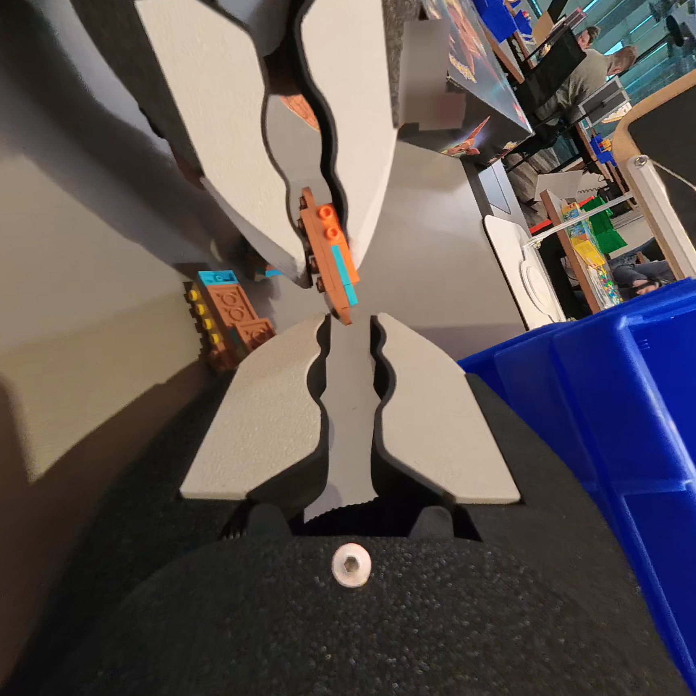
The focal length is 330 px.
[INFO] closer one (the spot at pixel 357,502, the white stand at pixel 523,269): spot at pixel 357,502
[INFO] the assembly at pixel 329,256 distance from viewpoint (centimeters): 12
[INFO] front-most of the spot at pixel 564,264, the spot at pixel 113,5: spot at pixel 113,5
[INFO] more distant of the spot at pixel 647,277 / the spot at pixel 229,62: spot at pixel 647,277
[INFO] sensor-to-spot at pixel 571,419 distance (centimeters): 14
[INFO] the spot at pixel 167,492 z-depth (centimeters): 6
